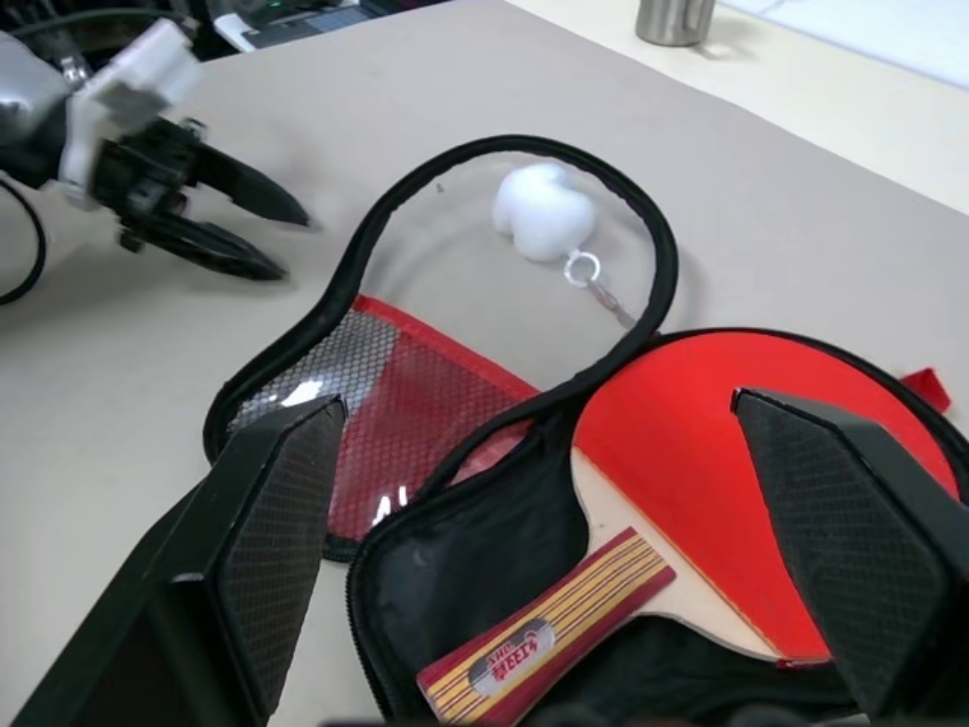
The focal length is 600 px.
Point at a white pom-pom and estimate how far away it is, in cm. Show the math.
Position in the image: (547, 218)
Endpoints: (510, 172), (571, 252)
Apparent span = √((571 − 510)² + (252 − 172)²) = 101 px
Real span ≈ 6.1 cm
Distance = focal length × real span ÷ apparent span = 600 × 6.1 ÷ 101 = 36.2 cm
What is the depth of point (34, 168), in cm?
30.3
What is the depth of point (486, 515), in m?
0.248
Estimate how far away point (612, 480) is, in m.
0.250
